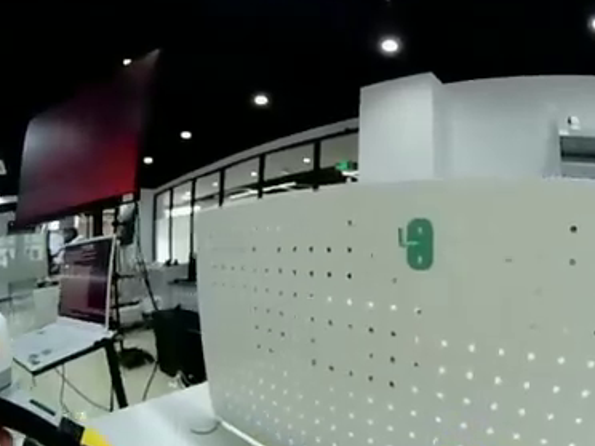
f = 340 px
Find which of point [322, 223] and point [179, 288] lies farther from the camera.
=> Point [179, 288]
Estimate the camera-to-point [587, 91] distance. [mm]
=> 1823 mm
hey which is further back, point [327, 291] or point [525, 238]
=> Point [327, 291]
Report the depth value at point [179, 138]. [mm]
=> 5031 mm
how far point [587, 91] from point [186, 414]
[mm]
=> 3129 mm
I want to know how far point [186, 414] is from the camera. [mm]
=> 556 mm
